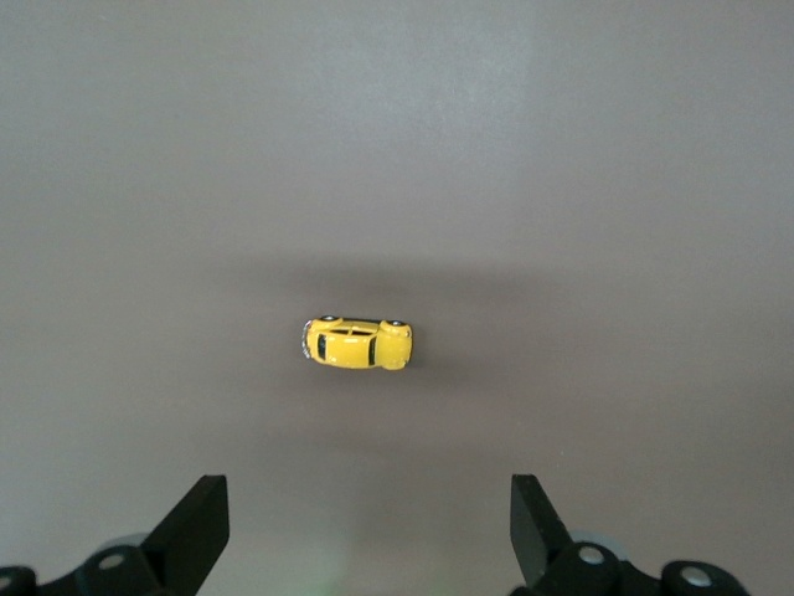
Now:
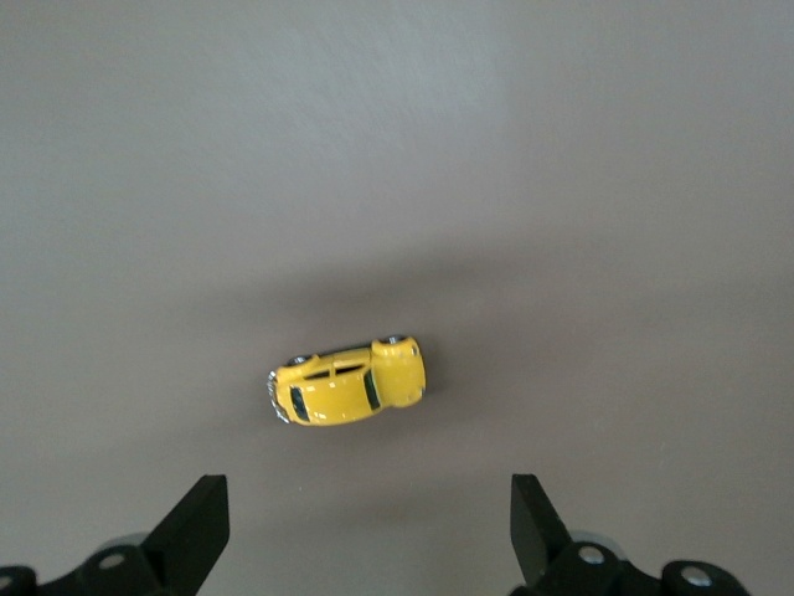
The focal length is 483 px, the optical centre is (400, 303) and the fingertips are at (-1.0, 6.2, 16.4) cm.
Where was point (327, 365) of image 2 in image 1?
[347, 326]
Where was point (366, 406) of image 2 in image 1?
[365, 361]
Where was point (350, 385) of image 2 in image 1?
[358, 344]
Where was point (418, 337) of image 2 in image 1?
[414, 325]
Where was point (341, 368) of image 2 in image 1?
[357, 331]
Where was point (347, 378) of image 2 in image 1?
[358, 339]
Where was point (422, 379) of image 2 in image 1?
[408, 354]
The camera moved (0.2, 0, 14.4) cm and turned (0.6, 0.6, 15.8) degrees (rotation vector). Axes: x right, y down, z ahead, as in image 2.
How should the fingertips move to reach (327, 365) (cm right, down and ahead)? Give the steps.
Match in image 1: (347, 326)
Lens distortion: small
With the camera's turn undone = (347, 326) rotated by (-0.6, -0.6, -15.8) degrees = (351, 345)
Disparity in x = 351 - 327 = 24 px
Pixels from centre = 351 - 400 = -49 px
Depth = (focal length × move right - pixels from centre × move ahead) / disparity = (483 × 0.2 - (-49) × 14.4) / 24 = (96.6 - (-705.6)) / 24 = 802.2 / 24 = 33.4 cm
Right of the camera = (x - centre x) × depth / focal length = (327 - 400) × 33.4 / 483 = -5.0 cm
Down from the camera = (y - centre y) × depth / focal length = (365 - 303) × 33.4 / 483 = 4.3 cm
From the fingertips = (right, down, depth) - fingertips = (-5.0, 4.3, 33.4) - (-1.0, 6.2, 16.4) = (-4.0, -1.9, 17.0) cm
Would the fingertips close on that exact spot? no
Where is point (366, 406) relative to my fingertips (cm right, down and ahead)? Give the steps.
Match in image 1: (365, 361)
Lens distortion: small
With the camera's turn undone = (365, 361) rotated by (-0.6, -0.6, -15.8) degrees = (378, 374)
Disparity in y = 374 - 406 = -32 px
Pixels from centre = 374 - 303 = 71 px
Depth = (focal length × move down - pixels from centre × move ahead) / disparity = (483 × 0 - 71 × 14.4) / (-32) = (0 - 1022.4) / (-32) = -1022.4 / (-32) = 31.9 cm
Right of the camera = (x - centre x) × depth / focal length = (366 - 400) × 31.9 / 483 = -2.2 cm
Down from the camera = (y - centre y) × depth / focal length = (406 - 303) × 31.9 / 483 = 6.8 cm
From the fingertips = (right, down, depth) - fingertips = (-2.2, 6.8, 31.9) - (-1.0, 6.2, 16.4) = (-1.2, 0.6, 15.5) cm
Would the fingertips close on that exact spot? no
